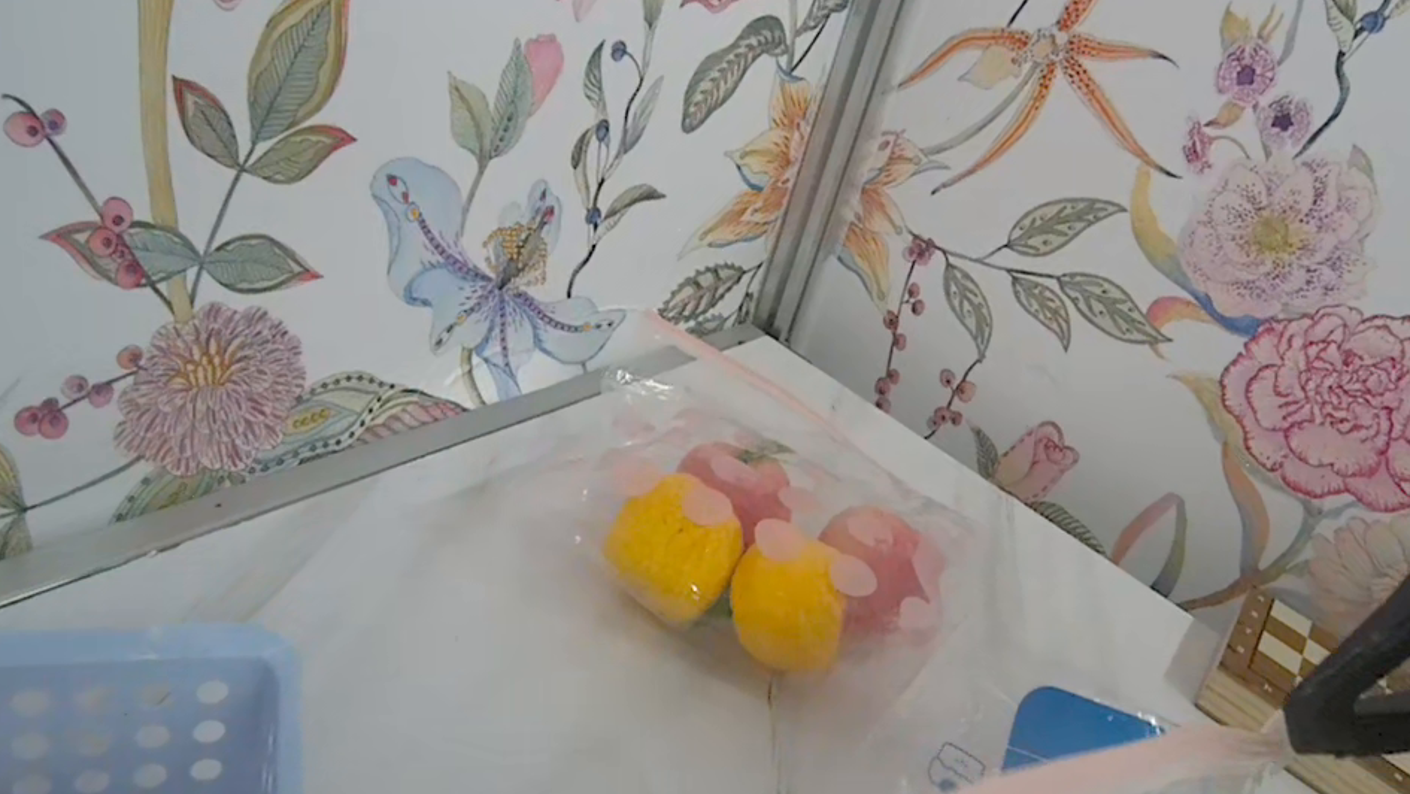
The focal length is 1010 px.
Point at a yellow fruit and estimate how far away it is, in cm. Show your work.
Position in the image: (673, 548)
Edges: (631, 592), (726, 497)
Apparent size = √((726 − 631)² + (592 − 497)²) = 134 px
Real size ≈ 6.0 cm
Depth = focal length × real size / apparent size = 1010 × 6.0 / 134 = 45.2 cm
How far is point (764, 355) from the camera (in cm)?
79.0
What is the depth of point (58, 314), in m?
0.41
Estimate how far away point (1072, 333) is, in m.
0.76
